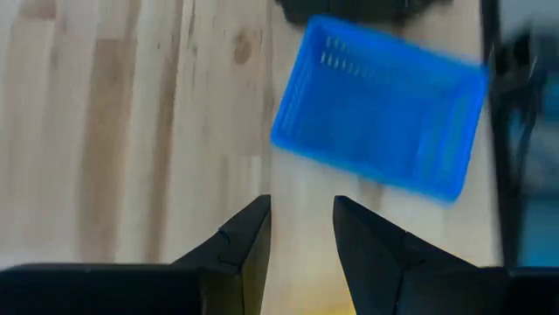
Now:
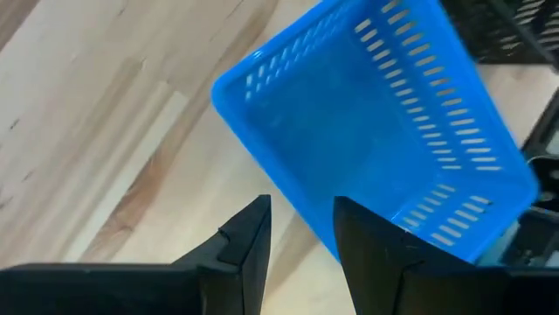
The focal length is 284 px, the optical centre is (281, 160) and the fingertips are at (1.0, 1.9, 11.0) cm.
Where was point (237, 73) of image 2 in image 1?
[280, 115]
